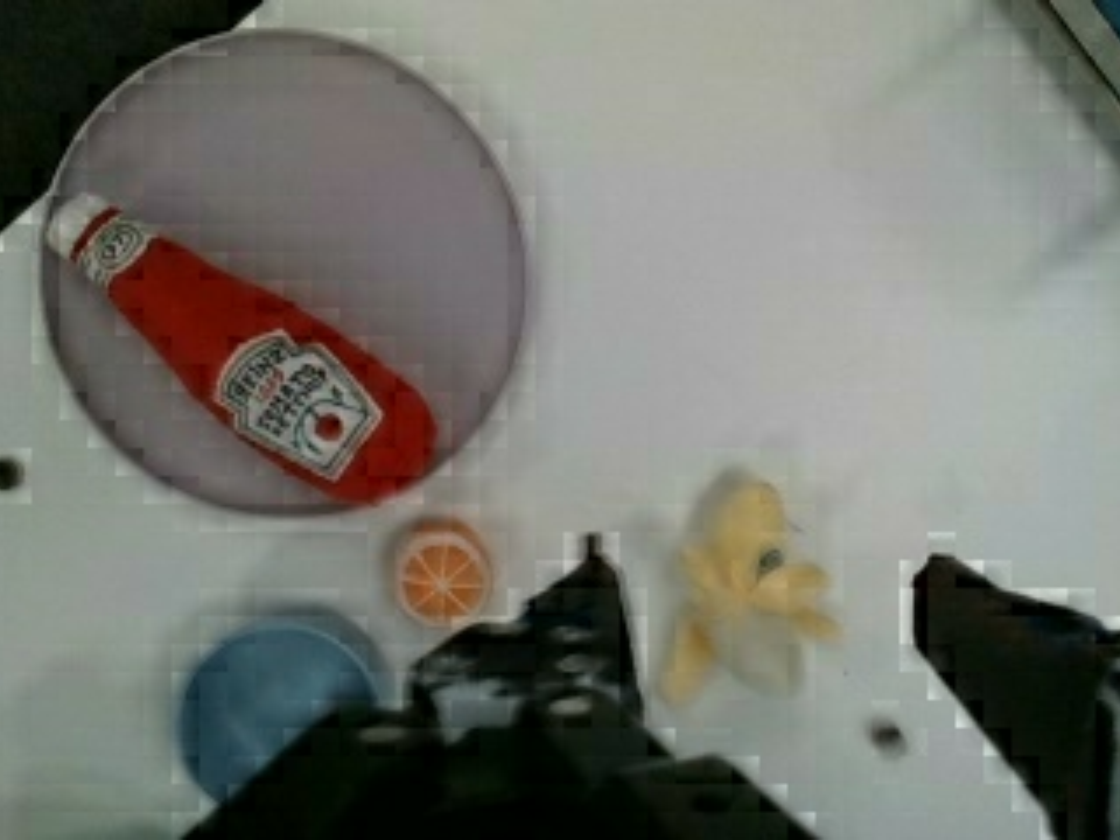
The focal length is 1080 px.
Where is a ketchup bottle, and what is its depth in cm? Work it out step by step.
Position in the image: (306, 393)
Endpoints: (55, 221), (419, 476)
Apparent span = sqrt((419 - 55)^2 + (476 - 221)^2) = 444 px
Physical span: about 22.1 cm
Distance from the camera = focal length * physical span / apparent span = 1080 * 22.1 / 444 = 53.8 cm
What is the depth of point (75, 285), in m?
0.56
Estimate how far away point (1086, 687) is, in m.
0.13
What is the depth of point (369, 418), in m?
0.52
